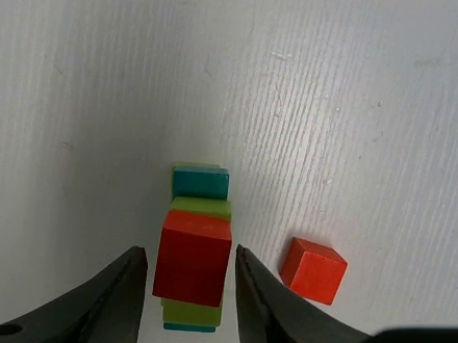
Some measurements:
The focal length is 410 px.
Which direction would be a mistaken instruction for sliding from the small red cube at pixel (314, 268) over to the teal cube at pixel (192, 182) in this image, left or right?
Right.
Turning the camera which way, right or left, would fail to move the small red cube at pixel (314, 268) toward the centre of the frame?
Left.
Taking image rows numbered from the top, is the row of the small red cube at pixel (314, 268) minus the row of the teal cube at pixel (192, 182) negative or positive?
Positive.
